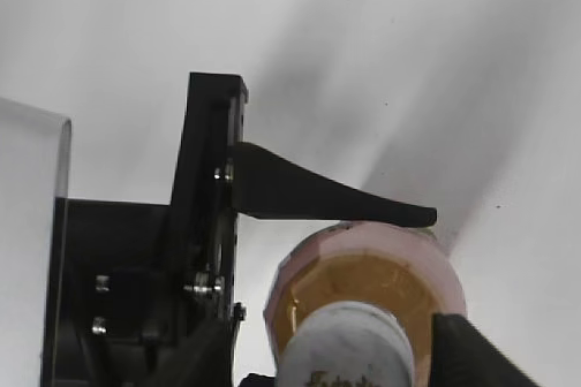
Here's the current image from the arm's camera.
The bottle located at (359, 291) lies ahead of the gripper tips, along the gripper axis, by 0.034m.
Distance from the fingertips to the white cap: 0.006m.
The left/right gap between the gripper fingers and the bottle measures 0.008m right.
